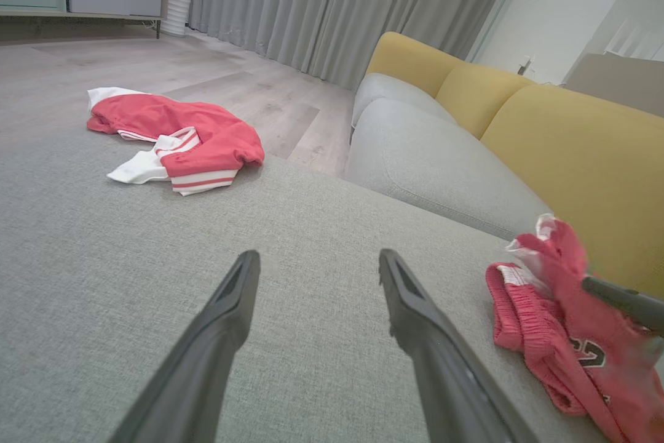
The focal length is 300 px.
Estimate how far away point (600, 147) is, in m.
0.815
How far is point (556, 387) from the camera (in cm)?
22.7
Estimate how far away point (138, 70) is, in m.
1.653
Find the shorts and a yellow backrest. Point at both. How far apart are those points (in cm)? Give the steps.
Shorts: at (570, 320), depth ≈ 22.9 cm
Yellow backrest: at (600, 154), depth ≈ 80.7 cm
Offset across the image ≈ 65.8 cm
Depth offset = 80.7 − 22.9 = 57.8 cm
Distance = √(offset across the image² + depth offset²) = √(65.8² + 57.8²) = 87.6 cm
